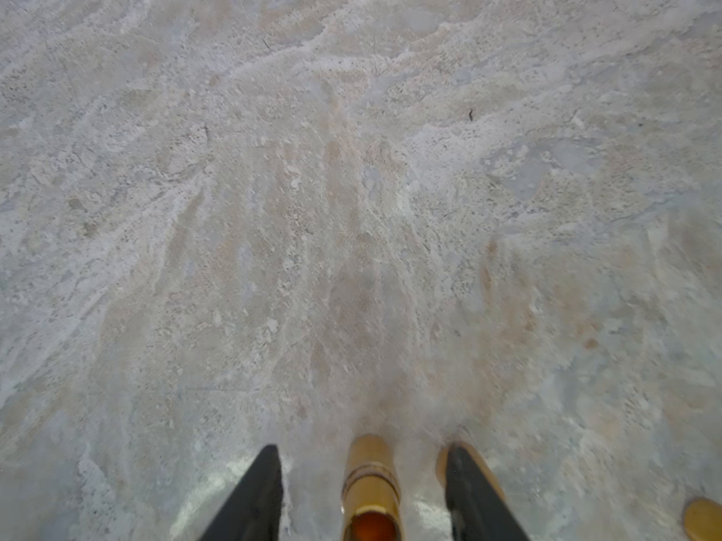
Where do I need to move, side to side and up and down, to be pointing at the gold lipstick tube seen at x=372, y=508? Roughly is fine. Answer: 0 millimetres right and 15 millimetres down
